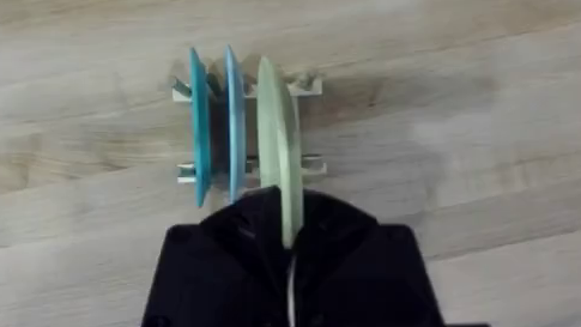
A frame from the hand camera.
Operator: How far is the light blue plate located at (235, 119) from where the picture was taken? A rough figure will do.
Robot: 265 mm
Operator: Estimate the camera's range to the dish rack located at (304, 84). A rough figure will do.
Robot: 374 mm
Operator: What's the camera's distance to the teal plate located at (198, 125)? A rough figure will do.
Robot: 276 mm
Operator: Say the depth of the spot at (139, 198). A rough figure will do.
Robot: 380 mm
